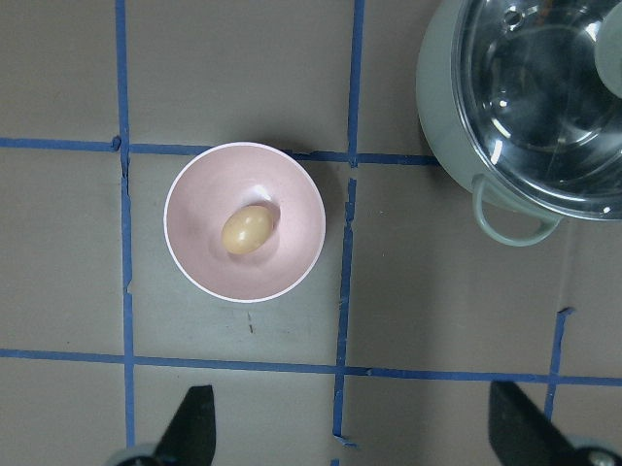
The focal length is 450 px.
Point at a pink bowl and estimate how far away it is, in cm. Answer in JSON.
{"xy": [231, 177], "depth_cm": 46.0}
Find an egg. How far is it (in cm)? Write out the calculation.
Position in the image: (247, 228)
Edges: (223, 230), (272, 230)
Apparent size = 272 − 223 = 49 px
Actual size ≈ 4.9 cm
Distance from the camera = focal length × actual size ÷ apparent size = 450 × 4.9 ÷ 49 = 45.0 cm
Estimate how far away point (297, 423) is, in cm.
51.9
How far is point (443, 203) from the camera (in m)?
0.475
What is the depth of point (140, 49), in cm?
45.6
